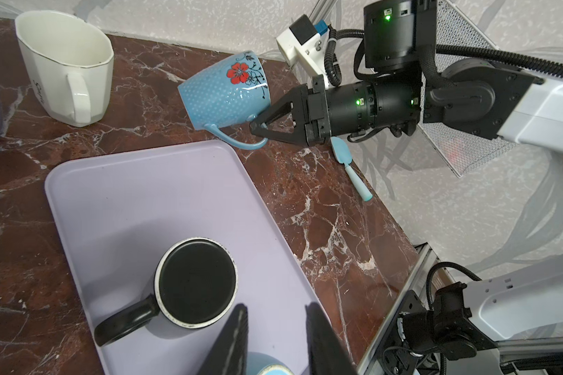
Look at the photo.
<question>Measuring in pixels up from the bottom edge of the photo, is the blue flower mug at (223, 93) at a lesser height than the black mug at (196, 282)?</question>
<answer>no</answer>
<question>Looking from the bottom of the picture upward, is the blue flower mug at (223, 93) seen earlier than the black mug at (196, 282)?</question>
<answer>no</answer>
